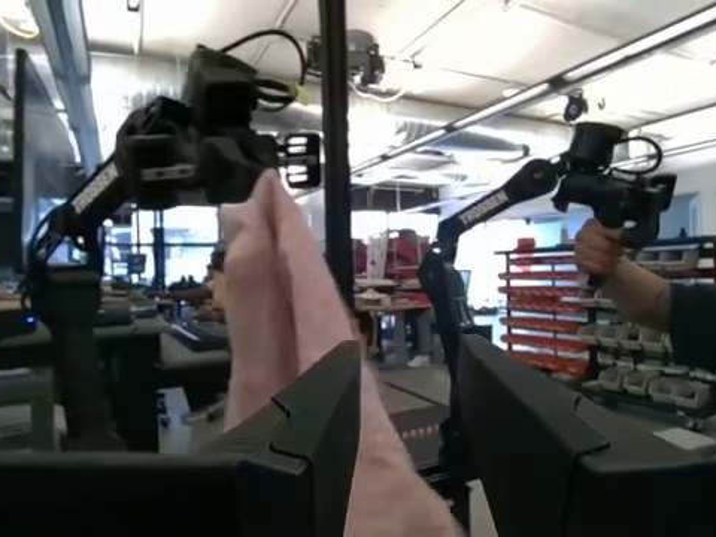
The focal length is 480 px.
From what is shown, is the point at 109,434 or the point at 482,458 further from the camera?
the point at 109,434

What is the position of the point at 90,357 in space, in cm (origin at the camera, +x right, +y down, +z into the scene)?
(-35.7, 11.9, 65.0)

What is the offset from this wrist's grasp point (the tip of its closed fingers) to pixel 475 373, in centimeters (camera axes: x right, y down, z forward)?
(1.0, 0.0, -1.5)

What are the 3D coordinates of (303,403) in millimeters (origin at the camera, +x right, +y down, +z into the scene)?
(-8, 20, 71)

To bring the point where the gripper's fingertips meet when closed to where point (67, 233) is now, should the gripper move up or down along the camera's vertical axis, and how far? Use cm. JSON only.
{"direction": "up", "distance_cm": 6.5}

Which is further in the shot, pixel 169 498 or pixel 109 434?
pixel 109 434

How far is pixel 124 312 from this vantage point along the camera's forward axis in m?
1.186

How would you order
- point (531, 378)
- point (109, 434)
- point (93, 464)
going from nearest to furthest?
point (93, 464) → point (531, 378) → point (109, 434)

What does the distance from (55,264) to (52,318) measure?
0.073 m

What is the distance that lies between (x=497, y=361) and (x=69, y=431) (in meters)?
0.692

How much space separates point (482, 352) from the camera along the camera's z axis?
3.70 inches

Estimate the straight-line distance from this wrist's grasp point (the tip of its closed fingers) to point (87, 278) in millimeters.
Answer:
674

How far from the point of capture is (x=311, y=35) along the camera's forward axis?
3824 mm

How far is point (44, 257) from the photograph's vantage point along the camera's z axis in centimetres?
62.0

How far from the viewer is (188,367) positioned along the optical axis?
4.041 feet

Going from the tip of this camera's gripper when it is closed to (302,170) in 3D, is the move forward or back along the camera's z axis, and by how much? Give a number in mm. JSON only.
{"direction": "forward", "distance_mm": 410}

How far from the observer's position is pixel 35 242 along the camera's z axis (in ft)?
2.067

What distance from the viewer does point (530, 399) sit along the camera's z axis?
2.87 inches

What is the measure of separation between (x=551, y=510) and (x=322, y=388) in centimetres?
3.7

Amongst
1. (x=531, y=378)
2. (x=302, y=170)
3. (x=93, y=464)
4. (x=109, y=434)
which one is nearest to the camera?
(x=93, y=464)

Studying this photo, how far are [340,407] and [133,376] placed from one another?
4.024 feet

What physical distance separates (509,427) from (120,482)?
61 millimetres

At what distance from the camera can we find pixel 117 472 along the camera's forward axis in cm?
3.5

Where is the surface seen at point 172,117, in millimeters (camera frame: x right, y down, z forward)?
(-188, -154, 496)

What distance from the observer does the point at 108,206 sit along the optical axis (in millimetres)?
605

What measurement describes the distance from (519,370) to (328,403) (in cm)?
3.5
